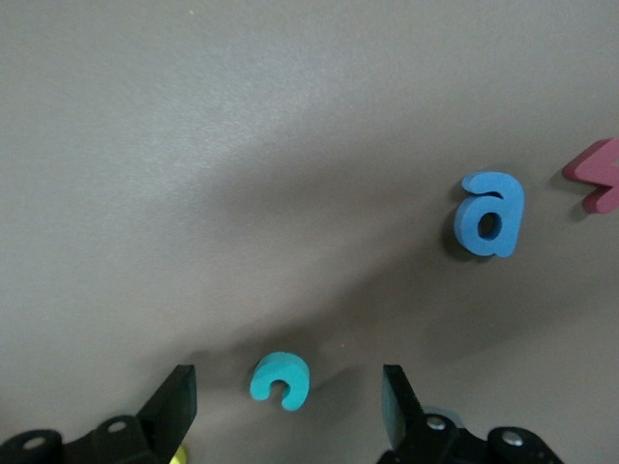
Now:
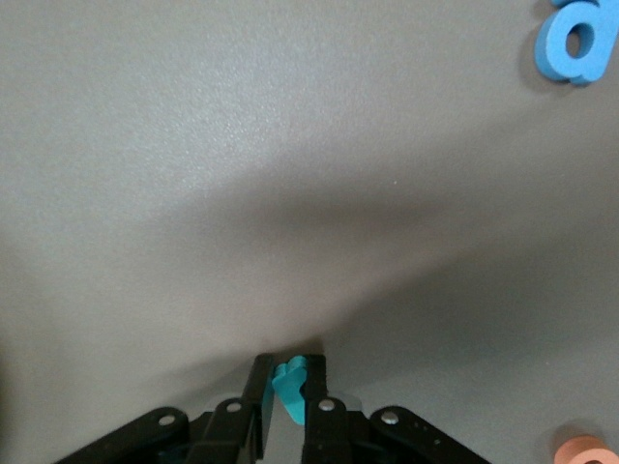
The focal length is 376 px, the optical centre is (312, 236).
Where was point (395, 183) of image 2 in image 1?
[341, 344]
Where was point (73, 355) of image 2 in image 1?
out of view
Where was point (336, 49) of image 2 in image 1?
[278, 241]
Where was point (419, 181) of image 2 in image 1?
[362, 341]
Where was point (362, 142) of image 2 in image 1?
[309, 314]
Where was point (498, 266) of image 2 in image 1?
[439, 403]
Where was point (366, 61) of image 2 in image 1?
[306, 249]
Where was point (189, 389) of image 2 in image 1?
out of view
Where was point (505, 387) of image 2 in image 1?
out of view
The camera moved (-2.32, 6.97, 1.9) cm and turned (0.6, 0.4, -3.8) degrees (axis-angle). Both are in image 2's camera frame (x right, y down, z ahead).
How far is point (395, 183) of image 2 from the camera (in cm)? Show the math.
Match in image 1: (341, 344)
Lens distortion: small
With the camera's turn undone = (341, 344) rotated by (-0.6, -0.4, 3.8) degrees = (331, 350)
Disparity in y = 350 − 183 = 167 px
Pixels from centre = 350 − 236 = 114 px
Depth = (focal length × move down − pixels from centre × move ahead) ÷ disparity = (376 × 6.97 − 114 × 1.9) ÷ 167 = (2620.72 − 216.6) ÷ 167 = 2404.12 ÷ 167 = 14.4 cm
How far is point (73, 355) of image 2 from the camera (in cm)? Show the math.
Match in image 1: out of view, so can't triangulate
Depth ≈ 15.3 cm
